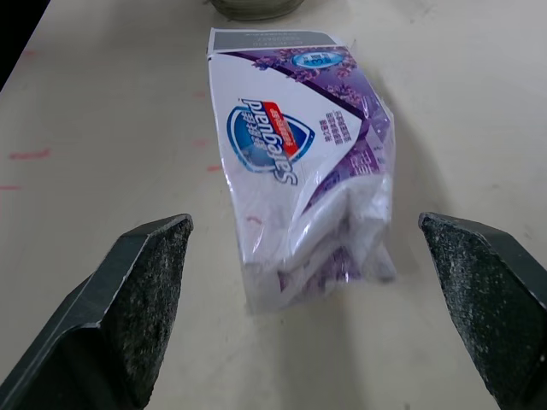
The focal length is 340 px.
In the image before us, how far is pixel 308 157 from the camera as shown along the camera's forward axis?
0.105 meters

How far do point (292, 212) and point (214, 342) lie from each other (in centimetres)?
5.1

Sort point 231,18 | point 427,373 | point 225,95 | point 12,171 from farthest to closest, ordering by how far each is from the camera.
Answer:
point 231,18 → point 12,171 → point 225,95 → point 427,373

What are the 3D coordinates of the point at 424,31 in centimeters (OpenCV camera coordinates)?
(9.1, -10.5, 19.8)

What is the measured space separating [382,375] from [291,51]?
0.419 ft

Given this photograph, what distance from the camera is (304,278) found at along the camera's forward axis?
0.309 feet

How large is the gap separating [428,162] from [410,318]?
0.228 ft

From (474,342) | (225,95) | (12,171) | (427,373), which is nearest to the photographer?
(474,342)

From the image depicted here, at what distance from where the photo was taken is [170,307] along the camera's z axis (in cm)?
8.3

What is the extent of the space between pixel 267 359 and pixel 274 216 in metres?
0.047

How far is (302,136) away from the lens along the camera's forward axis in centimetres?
11.0

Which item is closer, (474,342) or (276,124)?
(474,342)

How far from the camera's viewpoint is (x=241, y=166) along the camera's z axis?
101 mm

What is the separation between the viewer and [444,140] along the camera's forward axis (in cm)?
14.9

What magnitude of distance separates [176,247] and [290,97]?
69 millimetres

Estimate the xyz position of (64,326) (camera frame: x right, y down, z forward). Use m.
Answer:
(-0.035, 0.020, 0.055)

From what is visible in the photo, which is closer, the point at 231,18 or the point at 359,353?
the point at 359,353

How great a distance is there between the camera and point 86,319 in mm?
55

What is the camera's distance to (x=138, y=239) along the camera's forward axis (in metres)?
0.073

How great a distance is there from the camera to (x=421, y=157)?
14.4 centimetres

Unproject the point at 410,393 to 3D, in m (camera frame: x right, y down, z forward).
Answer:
(0.039, 0.055, 0.095)

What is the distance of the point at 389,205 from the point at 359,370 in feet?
0.169

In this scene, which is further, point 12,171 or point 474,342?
point 12,171
